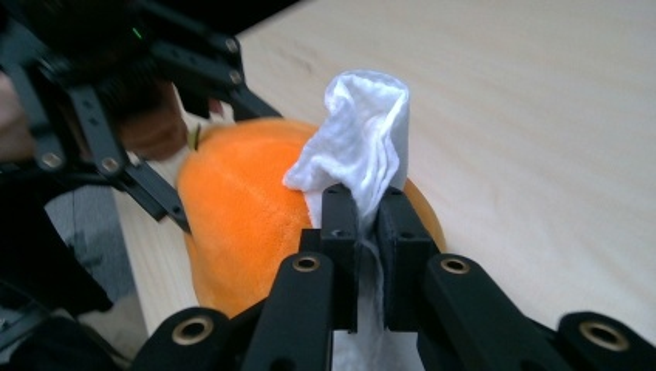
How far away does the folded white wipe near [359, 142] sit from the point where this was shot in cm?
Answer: About 10.1 cm.
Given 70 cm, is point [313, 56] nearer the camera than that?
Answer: Yes.
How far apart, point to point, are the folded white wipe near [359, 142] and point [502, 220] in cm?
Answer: About 16.4 cm.
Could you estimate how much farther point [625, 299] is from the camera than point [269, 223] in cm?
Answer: About 7.4 cm.
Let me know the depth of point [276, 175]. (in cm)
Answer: About 11.1 cm.
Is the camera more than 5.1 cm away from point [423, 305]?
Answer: Yes.
